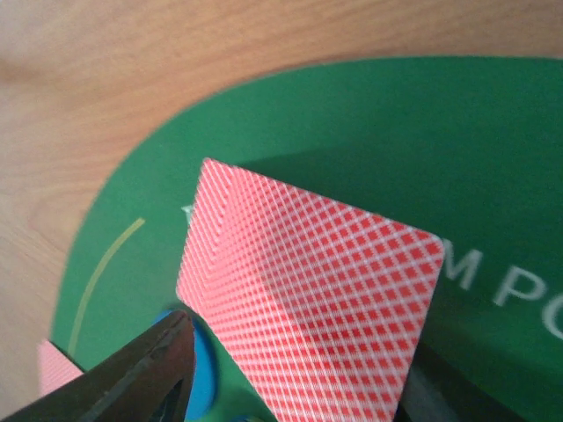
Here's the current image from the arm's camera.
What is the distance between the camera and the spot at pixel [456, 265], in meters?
0.084 meters

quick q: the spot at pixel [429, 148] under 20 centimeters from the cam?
yes

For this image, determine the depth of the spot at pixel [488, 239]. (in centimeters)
8.0 centimeters

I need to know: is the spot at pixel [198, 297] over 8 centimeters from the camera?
yes

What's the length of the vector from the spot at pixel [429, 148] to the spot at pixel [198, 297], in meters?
0.101 meters

